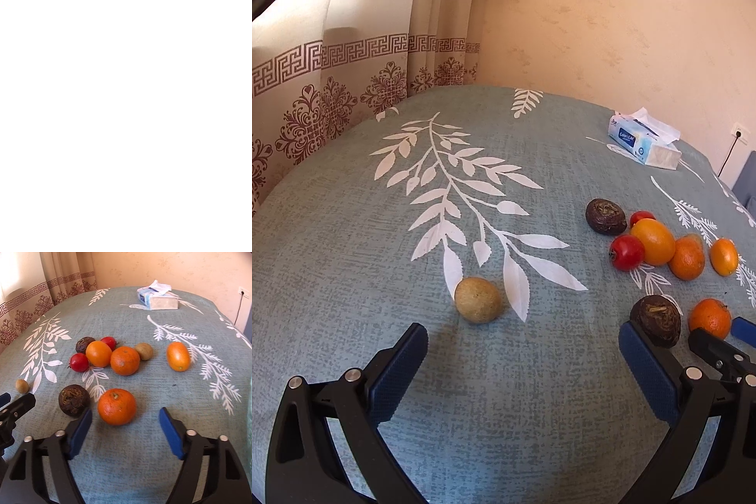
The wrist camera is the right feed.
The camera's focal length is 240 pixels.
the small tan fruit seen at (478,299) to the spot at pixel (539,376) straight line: 5.5 centimetres.
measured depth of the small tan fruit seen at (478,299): 12.4 centimetres.
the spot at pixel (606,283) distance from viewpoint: 16.7 centimetres.
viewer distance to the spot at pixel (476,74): 90.6 centimetres.
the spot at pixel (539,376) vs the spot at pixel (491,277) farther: The spot at pixel (491,277).
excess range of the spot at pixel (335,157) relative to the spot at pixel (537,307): 8.7 centimetres.
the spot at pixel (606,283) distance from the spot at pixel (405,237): 15.9 centimetres.
